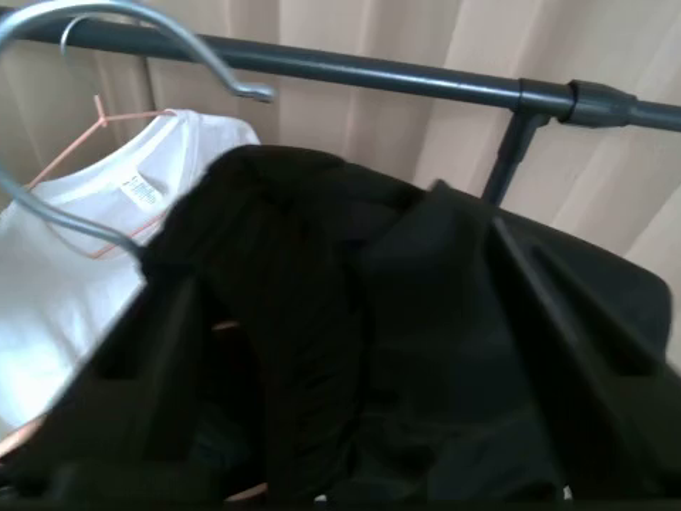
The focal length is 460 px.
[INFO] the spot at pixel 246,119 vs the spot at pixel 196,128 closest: The spot at pixel 196,128.
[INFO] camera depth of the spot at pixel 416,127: 0.613 m.
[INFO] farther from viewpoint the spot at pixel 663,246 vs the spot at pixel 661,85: The spot at pixel 663,246.
